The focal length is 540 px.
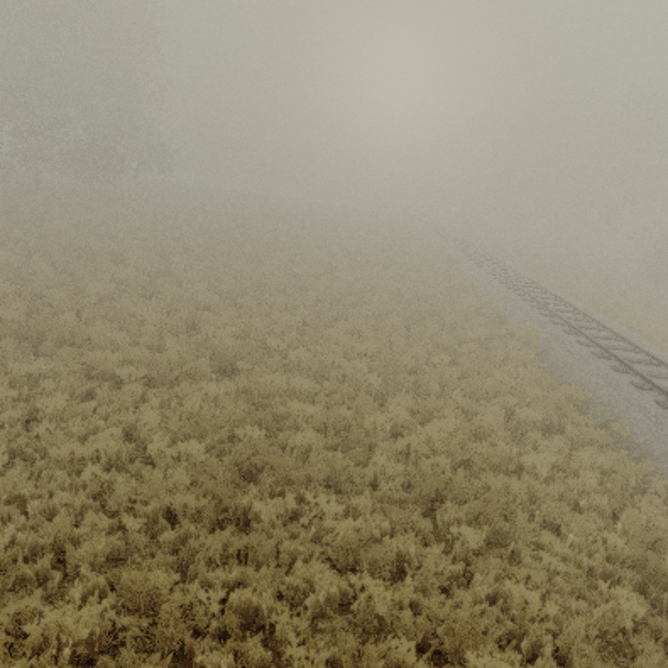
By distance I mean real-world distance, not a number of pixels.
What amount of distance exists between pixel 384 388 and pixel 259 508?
5.02 meters

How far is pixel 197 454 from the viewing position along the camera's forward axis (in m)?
8.63

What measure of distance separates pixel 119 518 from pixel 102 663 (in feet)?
8.12

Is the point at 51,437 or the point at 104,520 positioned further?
the point at 51,437

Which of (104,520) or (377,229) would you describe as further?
(377,229)

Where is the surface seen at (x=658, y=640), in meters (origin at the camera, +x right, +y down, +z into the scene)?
(3.92, 3.68, 6.24)

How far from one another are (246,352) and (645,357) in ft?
41.4

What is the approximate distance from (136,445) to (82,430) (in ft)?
2.90

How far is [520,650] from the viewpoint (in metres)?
6.21

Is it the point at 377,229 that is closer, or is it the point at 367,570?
the point at 367,570

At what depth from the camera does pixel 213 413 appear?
34.0 ft

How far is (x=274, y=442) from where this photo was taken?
9.83 meters

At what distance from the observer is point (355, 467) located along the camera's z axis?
8.70 metres

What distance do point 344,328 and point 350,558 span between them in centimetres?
1022

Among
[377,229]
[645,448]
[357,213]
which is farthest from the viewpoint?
[357,213]

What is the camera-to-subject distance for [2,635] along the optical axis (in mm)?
5183

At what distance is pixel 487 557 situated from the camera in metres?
7.66

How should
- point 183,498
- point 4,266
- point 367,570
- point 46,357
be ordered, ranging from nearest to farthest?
point 367,570 < point 183,498 < point 46,357 < point 4,266

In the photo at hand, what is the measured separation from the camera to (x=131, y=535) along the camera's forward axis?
7.33m

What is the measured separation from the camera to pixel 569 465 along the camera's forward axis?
9986 millimetres

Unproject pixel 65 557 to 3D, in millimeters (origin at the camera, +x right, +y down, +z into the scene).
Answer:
(-3273, 2744, 6928)

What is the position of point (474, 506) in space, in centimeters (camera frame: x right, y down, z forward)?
(218, 265, 818)
